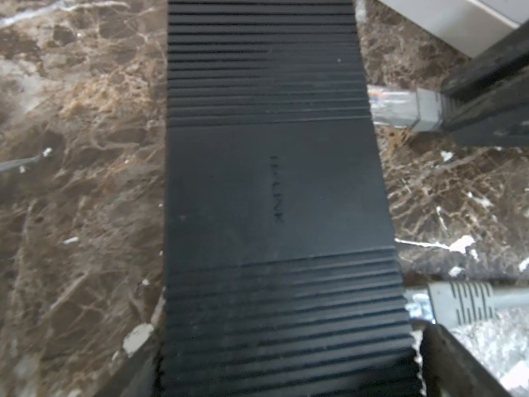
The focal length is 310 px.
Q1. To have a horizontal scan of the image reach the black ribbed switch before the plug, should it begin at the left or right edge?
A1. Left

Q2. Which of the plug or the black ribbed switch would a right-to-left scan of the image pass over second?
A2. The black ribbed switch

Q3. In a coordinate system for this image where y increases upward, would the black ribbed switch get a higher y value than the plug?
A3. No

